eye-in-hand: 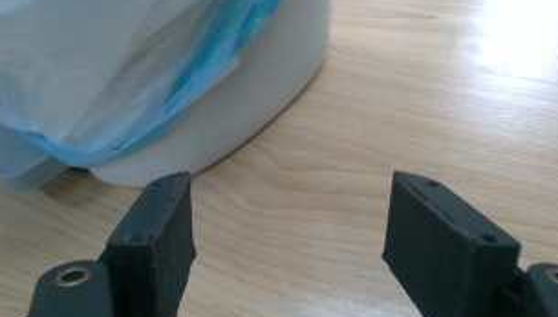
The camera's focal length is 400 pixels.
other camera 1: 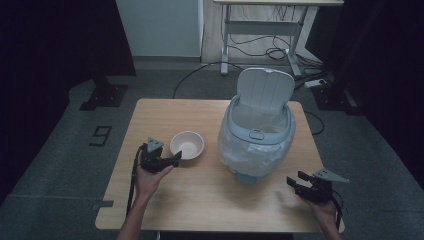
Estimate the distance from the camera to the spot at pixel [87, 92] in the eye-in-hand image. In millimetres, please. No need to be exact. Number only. 134
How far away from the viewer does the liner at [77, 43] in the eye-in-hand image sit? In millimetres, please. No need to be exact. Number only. 114
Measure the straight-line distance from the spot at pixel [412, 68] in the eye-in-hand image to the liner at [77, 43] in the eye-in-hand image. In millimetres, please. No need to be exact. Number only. 183
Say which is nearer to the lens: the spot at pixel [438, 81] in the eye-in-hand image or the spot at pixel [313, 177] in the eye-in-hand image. spot at pixel [313, 177] in the eye-in-hand image
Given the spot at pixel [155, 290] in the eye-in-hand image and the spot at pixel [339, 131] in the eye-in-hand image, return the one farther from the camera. spot at pixel [339, 131] in the eye-in-hand image
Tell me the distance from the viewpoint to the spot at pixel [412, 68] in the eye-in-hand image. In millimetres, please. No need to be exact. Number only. 236
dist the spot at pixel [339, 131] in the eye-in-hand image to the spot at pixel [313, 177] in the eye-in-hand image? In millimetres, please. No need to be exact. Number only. 33
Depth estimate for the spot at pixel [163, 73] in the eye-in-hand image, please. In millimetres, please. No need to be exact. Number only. 144
